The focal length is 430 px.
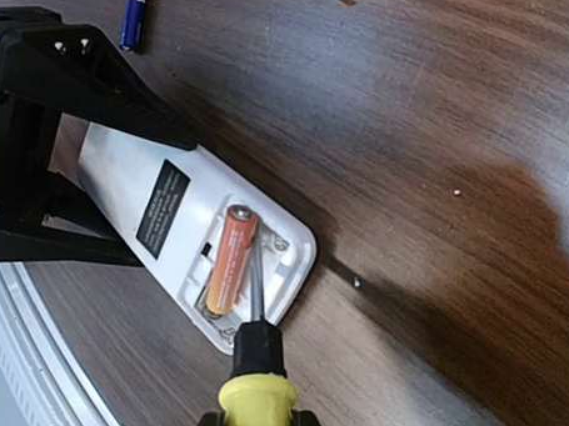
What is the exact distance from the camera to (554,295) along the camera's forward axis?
9.9 cm

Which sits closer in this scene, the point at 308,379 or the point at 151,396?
the point at 308,379

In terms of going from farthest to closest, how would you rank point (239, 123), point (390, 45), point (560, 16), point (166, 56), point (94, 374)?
point (94, 374) > point (166, 56) > point (239, 123) > point (390, 45) > point (560, 16)

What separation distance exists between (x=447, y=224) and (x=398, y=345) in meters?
0.04

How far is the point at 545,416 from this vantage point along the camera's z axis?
9.7 centimetres

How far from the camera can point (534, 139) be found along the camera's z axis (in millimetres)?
103

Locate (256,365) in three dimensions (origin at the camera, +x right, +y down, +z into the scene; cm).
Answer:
(-0.6, 3.6, 9.5)

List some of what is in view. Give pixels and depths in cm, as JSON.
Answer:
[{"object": "yellow-handled screwdriver", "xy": [255, 407], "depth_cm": 8.5}, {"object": "blue-purple battery", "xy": [134, 10], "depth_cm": 19.3}, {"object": "orange battery", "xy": [230, 257], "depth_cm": 14.0}]

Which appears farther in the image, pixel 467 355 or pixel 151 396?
pixel 151 396

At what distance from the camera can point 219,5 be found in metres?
0.17

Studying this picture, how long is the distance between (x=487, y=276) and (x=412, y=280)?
0.91 inches

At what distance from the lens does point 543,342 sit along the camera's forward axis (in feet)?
0.33

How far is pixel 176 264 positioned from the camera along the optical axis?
0.510ft

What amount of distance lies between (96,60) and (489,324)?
0.18 meters

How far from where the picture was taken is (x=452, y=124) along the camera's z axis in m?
0.12

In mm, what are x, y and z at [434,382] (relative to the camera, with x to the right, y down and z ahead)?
(46, 52, 117)

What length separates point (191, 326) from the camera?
174mm

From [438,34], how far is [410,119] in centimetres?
2.9
